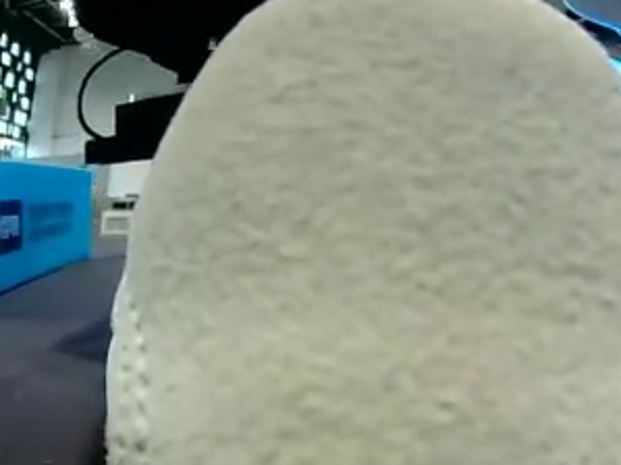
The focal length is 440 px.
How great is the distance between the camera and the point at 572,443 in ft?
0.11

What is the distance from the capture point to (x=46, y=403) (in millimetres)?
178

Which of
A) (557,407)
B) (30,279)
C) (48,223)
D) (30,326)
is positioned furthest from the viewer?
(48,223)

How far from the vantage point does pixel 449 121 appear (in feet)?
0.14

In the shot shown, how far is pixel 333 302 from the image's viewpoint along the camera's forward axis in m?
0.04

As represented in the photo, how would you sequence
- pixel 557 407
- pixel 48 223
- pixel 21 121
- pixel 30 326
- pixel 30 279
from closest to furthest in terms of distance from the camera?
1. pixel 557 407
2. pixel 30 326
3. pixel 30 279
4. pixel 48 223
5. pixel 21 121

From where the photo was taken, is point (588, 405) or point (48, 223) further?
point (48, 223)

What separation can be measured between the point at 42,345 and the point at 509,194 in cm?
30.3

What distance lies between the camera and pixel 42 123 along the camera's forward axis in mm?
5933

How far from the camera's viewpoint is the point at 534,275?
0.127ft

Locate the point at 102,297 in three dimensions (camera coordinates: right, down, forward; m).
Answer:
(-0.204, 0.056, 0.394)

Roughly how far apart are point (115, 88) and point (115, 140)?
239.42 inches

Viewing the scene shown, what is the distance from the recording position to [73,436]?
154 millimetres

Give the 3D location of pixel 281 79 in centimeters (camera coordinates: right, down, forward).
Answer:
(-0.3, -1.7, 4.7)

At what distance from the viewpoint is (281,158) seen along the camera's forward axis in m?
0.04

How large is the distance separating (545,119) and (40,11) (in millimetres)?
7959

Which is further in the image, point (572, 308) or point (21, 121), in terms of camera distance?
point (21, 121)

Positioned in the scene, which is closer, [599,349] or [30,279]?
[599,349]

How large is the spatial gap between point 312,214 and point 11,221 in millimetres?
474

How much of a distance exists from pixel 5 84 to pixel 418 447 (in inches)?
304.85

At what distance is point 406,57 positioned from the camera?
4.5 centimetres

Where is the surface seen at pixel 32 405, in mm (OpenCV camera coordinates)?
(-139, 77, 173)

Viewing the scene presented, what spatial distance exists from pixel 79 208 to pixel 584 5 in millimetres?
706
